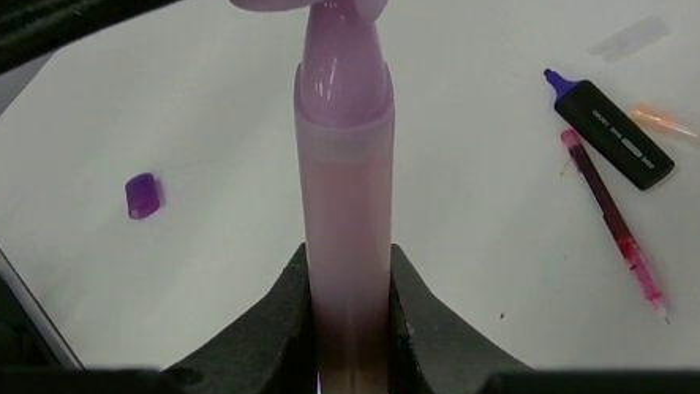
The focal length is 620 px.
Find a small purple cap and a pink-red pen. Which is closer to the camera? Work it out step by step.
Small purple cap: at (143, 189), depth ~ 49.3 cm
Pink-red pen: at (623, 236), depth ~ 33.4 cm
Comparison: 33.4 < 49.3
Answer: pink-red pen
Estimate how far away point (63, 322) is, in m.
0.478
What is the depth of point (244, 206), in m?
0.458
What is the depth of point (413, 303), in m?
0.105
